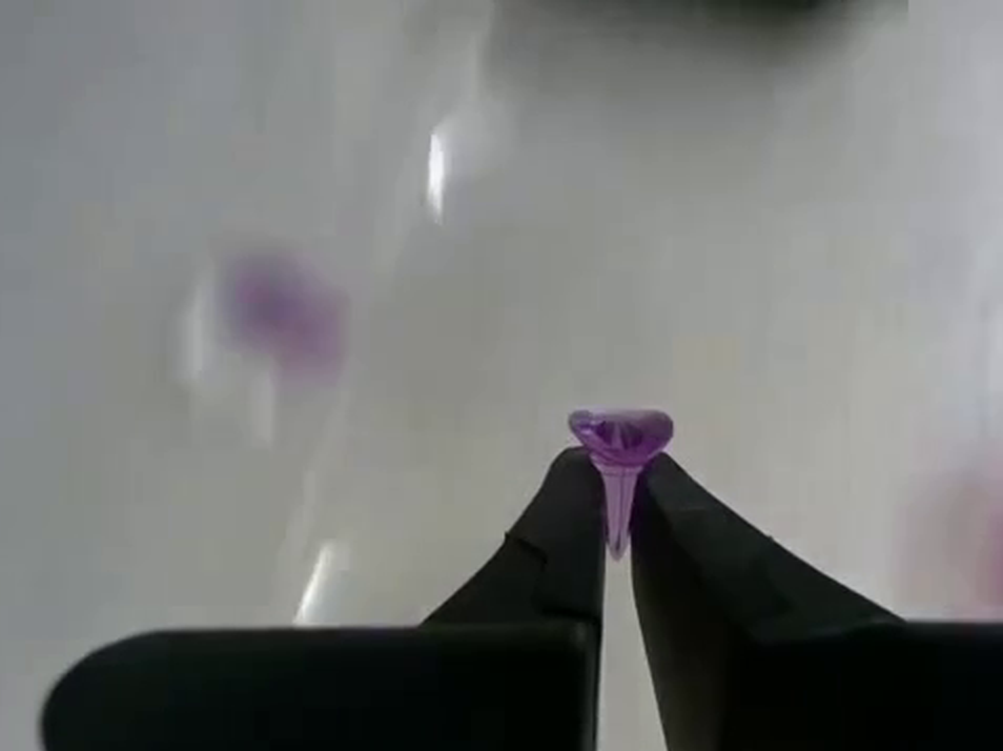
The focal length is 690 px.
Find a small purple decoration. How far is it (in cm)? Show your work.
Position in the image: (280, 306)
Opposite edges: (223, 312), (343, 312)
Size in pixels = 343 - 223 = 120 px
Physical size ≈ 3.5 cm
Distance = focal length × physical size / size in pixels = 690 × 3.5 / 120 = 20.1 cm
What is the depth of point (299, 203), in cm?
22.7
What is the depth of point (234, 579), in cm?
18.3
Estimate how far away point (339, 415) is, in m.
0.205
